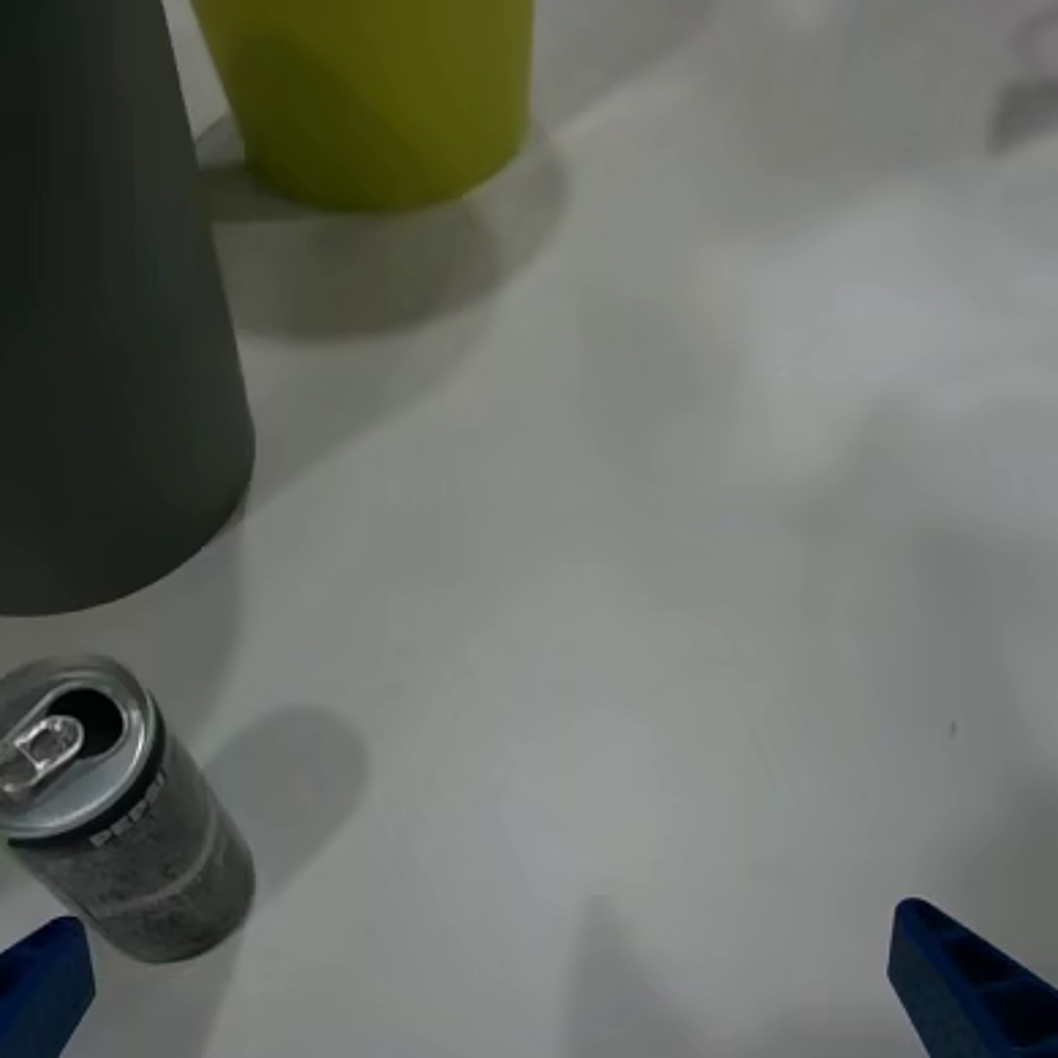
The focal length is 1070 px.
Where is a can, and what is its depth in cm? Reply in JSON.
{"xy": [101, 811], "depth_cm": 26.0}
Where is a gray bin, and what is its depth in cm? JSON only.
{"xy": [14, 311], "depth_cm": 29.9}
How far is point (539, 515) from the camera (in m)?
0.430
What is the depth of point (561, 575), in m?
0.414
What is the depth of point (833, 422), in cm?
45.1
